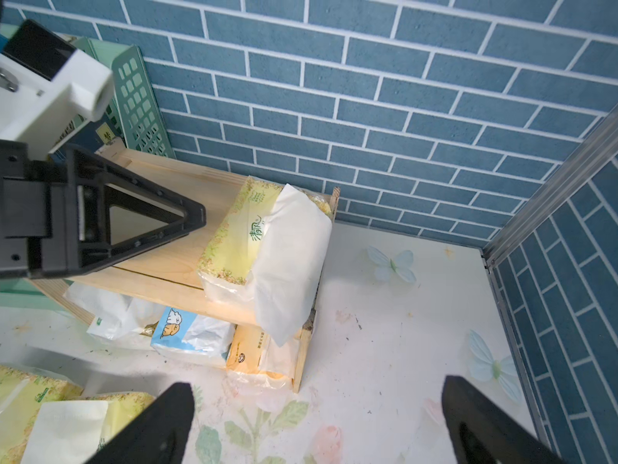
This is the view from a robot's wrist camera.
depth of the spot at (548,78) 15.3 in
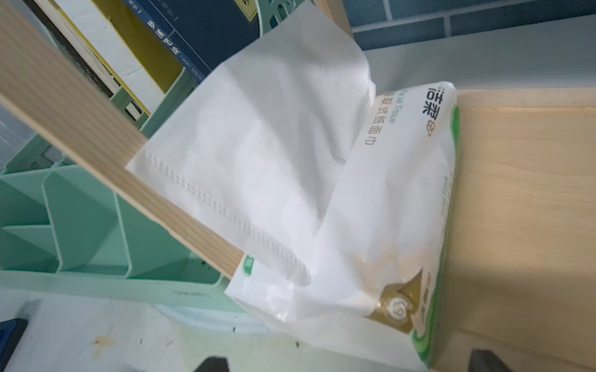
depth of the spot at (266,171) 5.4 in
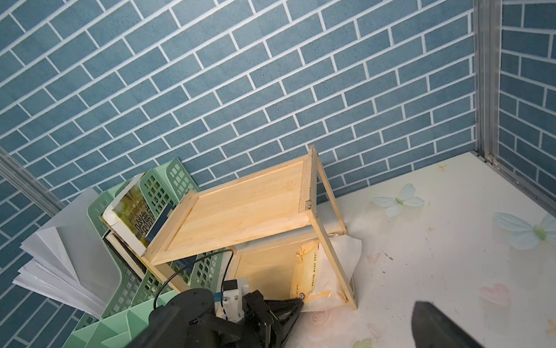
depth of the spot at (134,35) 21.5 in
